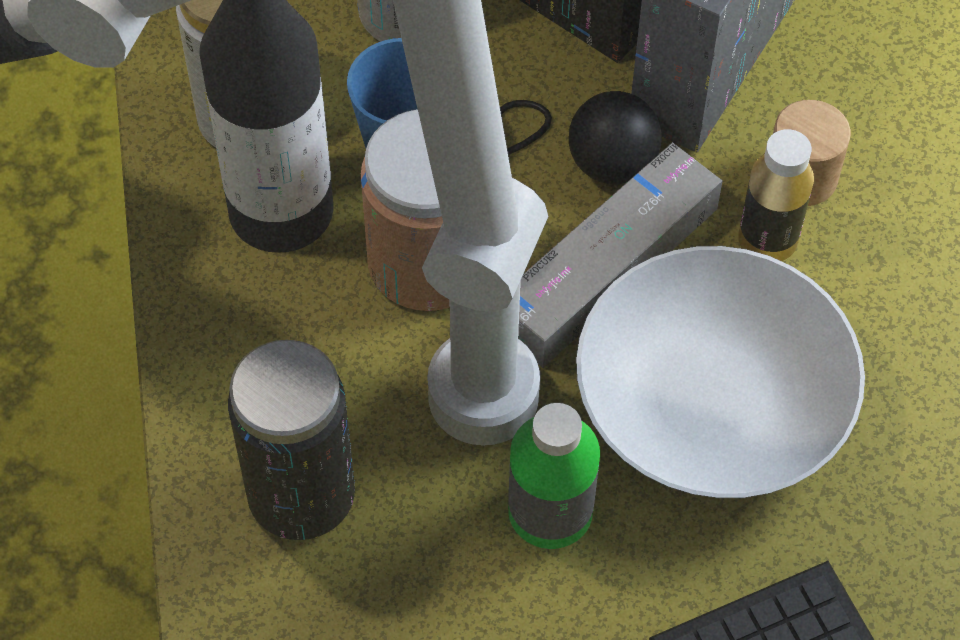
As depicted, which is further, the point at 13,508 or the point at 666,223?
the point at 13,508

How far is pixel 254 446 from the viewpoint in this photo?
4.105ft

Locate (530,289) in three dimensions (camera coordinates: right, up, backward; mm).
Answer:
(35, 21, -1417)

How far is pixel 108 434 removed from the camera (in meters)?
2.187

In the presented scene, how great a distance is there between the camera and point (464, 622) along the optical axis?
52.56 inches

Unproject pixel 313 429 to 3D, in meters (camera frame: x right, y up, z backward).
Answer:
(-0.100, -0.066, -1.240)

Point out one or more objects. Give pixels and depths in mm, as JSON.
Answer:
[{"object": "ball", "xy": [614, 136], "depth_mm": 1455}]

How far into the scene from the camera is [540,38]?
1576 millimetres

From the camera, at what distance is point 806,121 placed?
1.465m

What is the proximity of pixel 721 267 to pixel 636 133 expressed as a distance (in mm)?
113

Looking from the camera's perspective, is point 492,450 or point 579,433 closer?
point 579,433

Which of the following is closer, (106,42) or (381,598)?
(106,42)

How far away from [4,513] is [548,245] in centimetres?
88.9

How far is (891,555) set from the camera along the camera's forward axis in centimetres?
136.0

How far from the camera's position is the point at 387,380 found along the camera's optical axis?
1425 mm

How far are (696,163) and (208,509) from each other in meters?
0.421

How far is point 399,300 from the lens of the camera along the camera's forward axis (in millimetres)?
1443

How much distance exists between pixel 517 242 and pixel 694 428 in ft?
0.811
